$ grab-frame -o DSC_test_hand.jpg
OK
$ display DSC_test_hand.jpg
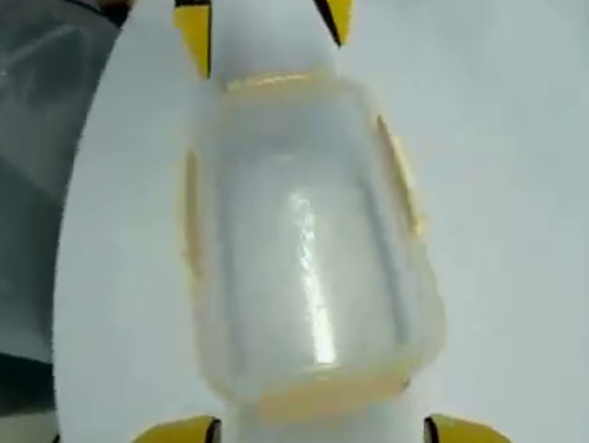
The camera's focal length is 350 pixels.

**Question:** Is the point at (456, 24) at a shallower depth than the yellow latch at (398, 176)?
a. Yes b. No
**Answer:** b.

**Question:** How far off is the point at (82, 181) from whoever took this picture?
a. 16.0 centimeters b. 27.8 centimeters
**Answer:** b.

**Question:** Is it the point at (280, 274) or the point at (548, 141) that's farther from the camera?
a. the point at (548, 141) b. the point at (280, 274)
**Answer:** a.

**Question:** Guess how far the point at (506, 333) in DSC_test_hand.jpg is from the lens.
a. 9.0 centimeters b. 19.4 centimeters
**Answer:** b.

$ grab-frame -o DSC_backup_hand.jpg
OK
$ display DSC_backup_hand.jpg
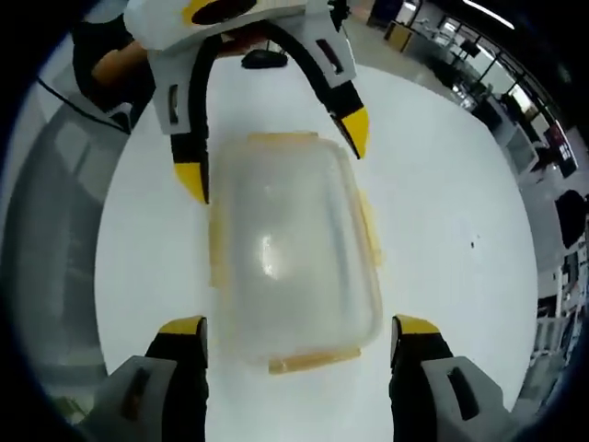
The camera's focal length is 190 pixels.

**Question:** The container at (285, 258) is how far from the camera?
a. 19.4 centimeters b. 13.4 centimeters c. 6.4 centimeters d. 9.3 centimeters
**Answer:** a.

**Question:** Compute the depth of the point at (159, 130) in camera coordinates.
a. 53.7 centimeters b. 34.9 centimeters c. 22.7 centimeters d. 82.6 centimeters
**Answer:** c.

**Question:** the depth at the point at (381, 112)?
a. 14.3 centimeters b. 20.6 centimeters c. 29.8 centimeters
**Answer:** c.

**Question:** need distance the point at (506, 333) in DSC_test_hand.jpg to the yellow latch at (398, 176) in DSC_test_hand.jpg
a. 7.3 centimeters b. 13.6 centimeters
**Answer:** b.

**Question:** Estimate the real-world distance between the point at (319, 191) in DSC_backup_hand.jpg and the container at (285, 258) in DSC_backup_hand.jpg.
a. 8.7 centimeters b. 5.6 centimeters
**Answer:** a.

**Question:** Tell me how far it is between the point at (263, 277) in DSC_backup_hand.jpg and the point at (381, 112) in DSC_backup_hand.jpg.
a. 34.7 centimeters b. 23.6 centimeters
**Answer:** a.

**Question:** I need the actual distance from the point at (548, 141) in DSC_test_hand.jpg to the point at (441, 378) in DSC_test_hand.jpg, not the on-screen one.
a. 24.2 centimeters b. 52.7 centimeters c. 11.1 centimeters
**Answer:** a.

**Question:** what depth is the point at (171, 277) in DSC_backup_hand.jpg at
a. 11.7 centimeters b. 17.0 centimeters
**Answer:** b.

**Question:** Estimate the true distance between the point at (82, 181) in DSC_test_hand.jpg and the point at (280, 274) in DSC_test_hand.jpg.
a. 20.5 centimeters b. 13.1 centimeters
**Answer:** a.

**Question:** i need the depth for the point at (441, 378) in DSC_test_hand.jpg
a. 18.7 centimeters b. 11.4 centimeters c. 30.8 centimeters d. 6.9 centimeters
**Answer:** a.

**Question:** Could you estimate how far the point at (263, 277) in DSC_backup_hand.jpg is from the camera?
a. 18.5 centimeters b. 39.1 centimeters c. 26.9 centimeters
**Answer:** a.

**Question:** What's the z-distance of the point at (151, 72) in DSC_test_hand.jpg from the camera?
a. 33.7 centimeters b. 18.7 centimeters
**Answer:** a.

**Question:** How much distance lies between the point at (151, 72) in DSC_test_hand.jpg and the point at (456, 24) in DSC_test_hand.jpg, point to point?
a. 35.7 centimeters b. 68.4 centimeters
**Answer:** a.

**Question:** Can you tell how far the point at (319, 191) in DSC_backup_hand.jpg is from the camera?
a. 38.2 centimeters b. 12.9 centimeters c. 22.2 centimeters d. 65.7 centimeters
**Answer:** c.

